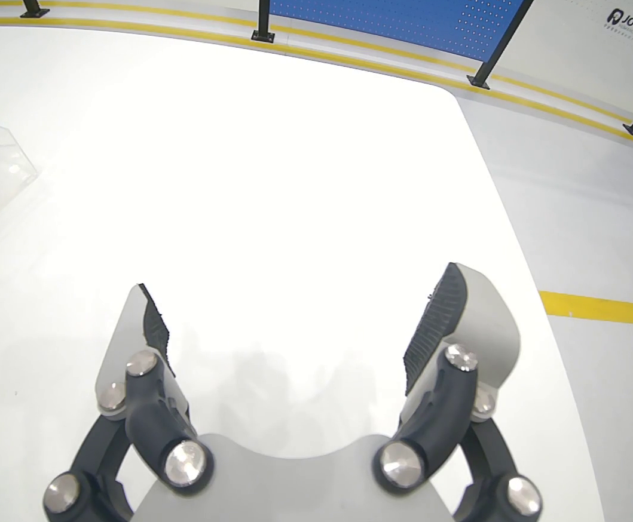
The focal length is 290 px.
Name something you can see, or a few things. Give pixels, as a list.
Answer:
- clear plastic sheet (11,163)

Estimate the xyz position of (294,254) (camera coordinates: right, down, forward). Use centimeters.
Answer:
(-1.9, -0.3, 23.5)

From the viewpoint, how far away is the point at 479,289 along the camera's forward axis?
0.287 feet

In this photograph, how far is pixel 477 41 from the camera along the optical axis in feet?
5.647

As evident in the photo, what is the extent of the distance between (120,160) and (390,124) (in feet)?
0.990

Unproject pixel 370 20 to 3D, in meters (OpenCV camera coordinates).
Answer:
(0.317, -1.410, 1.618)

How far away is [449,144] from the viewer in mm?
357

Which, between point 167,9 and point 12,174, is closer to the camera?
point 12,174

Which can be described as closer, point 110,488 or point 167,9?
point 110,488

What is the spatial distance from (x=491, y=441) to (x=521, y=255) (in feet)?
0.843

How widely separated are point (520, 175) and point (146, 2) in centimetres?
211.7

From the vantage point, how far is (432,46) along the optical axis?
176.1cm

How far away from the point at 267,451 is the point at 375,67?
215.0 cm

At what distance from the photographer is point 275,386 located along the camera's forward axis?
0.599ft

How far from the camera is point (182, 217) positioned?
0.236m

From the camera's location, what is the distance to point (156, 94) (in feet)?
1.035

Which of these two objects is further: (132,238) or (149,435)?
(132,238)

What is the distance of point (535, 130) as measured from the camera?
5.787 feet
